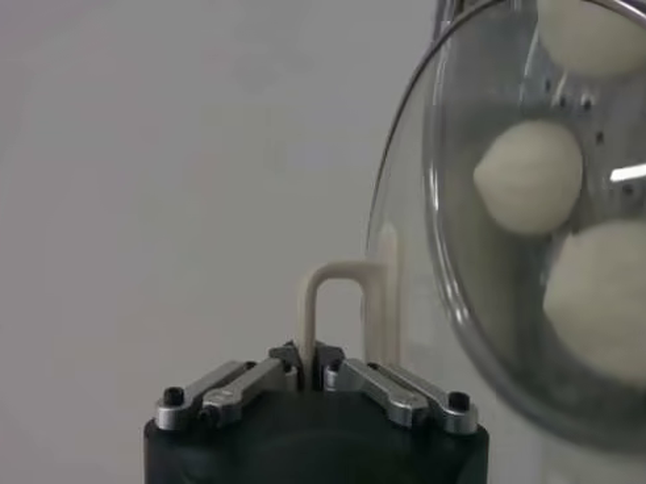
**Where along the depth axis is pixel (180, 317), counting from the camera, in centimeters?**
52.2 centimeters.

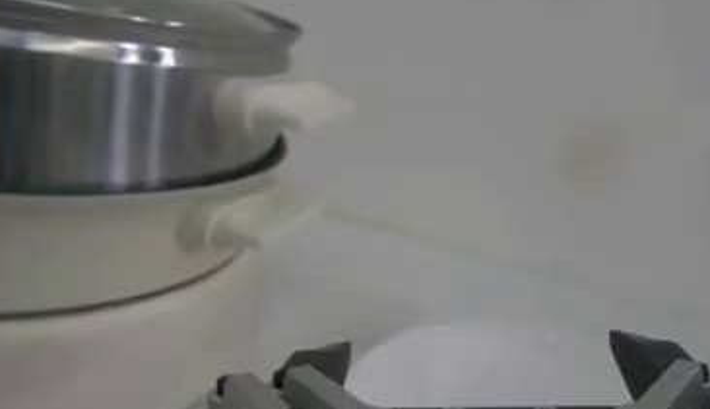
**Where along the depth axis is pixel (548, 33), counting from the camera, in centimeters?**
63.4 centimeters.

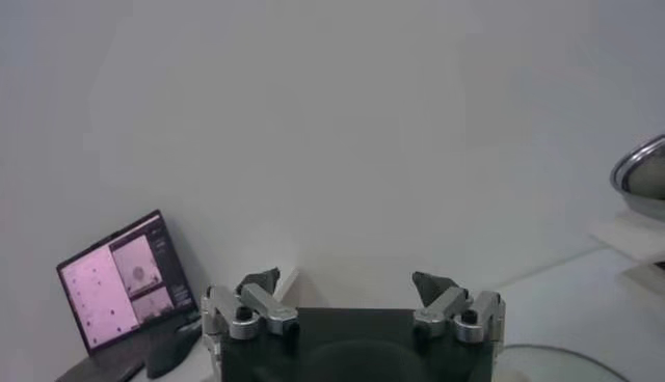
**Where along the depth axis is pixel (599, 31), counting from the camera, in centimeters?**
56.3 centimeters.

